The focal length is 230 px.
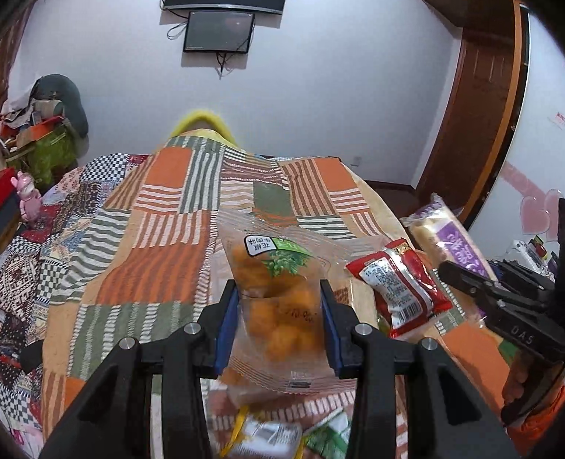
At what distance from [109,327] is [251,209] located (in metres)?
0.38

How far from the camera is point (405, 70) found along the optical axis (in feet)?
4.35

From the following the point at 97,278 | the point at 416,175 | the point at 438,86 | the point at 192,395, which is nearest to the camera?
the point at 192,395

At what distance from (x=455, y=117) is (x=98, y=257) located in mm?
2524

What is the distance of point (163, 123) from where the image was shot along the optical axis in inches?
48.11

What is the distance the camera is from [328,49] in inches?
45.65

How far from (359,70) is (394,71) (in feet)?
1.16

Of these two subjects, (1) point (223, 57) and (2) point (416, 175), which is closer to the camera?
(1) point (223, 57)

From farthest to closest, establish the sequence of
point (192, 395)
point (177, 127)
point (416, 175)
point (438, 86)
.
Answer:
1. point (416, 175)
2. point (438, 86)
3. point (177, 127)
4. point (192, 395)

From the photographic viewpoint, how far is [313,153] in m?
1.69

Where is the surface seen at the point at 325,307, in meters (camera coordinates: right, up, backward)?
(0.019, -0.034, -0.093)

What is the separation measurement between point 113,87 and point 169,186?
3.850 feet

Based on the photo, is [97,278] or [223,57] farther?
[223,57]

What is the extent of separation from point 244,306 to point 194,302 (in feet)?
0.69

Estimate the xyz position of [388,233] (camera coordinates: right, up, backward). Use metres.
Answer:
(0.280, -0.011, -0.554)

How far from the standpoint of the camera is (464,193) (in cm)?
148.5

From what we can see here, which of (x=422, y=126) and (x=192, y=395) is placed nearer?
(x=192, y=395)

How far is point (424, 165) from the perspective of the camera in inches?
76.95

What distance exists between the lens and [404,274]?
0.23m

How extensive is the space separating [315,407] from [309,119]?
5.414 ft

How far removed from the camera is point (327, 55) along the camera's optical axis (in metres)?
1.19

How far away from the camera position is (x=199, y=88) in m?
1.15

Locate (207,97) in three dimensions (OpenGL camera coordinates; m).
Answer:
(-0.474, 0.839, -1.209)
